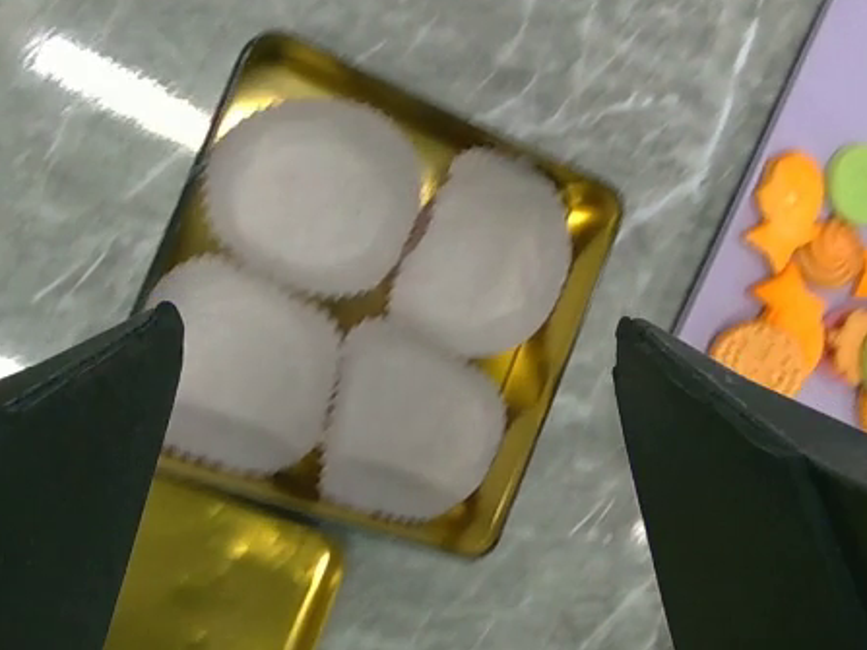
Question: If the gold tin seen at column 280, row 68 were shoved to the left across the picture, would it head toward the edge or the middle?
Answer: the edge

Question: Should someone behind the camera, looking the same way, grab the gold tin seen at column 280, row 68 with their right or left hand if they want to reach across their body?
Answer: right

